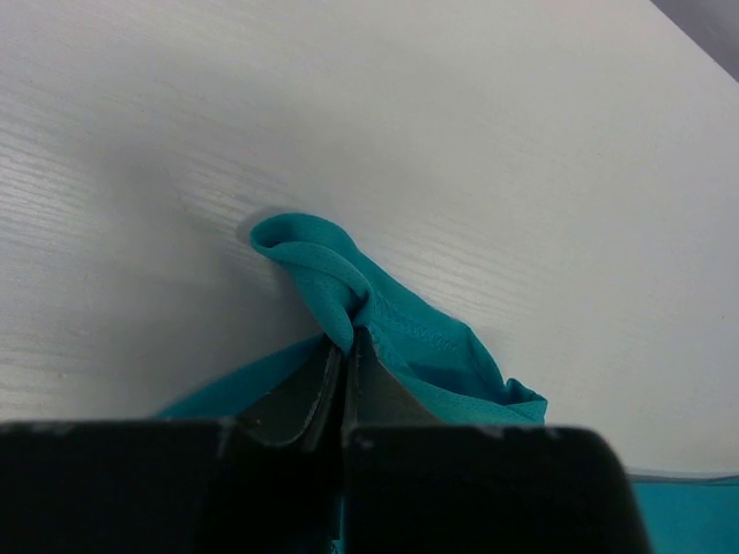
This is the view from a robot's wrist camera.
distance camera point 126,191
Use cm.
~12.0 centimetres
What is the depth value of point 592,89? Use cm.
~18.4 centimetres
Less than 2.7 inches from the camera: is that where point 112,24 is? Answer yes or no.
no
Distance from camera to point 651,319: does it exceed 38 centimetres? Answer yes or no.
no
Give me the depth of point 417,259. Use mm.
~163 millimetres
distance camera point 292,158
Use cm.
~13.7 centimetres
